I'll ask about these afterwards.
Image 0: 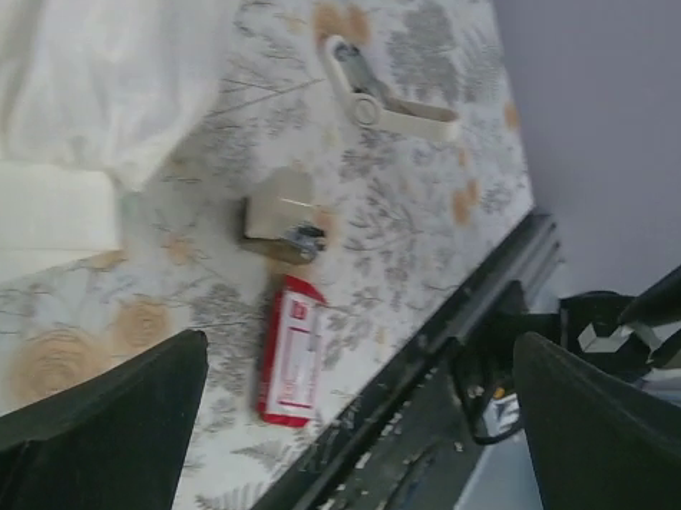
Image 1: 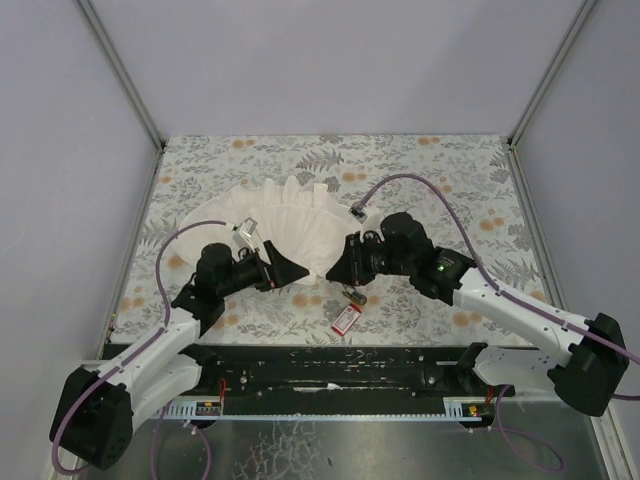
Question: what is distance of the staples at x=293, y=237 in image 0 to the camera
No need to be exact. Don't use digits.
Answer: thirty-one centimetres

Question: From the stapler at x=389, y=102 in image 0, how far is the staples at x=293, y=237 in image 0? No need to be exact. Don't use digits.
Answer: sixteen centimetres

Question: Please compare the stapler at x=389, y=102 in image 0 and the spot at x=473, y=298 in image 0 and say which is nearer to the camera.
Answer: the stapler at x=389, y=102 in image 0

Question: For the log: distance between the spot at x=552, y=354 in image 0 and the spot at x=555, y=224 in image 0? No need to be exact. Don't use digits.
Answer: seventy-four centimetres

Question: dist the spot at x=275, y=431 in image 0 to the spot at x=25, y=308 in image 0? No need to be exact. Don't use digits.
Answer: fifteen centimetres

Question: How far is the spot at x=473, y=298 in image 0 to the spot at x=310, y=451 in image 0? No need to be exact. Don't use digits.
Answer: twenty-eight centimetres

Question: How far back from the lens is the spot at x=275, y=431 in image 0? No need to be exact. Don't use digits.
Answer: thirty-two centimetres

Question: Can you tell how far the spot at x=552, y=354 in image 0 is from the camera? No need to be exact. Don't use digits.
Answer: twelve centimetres

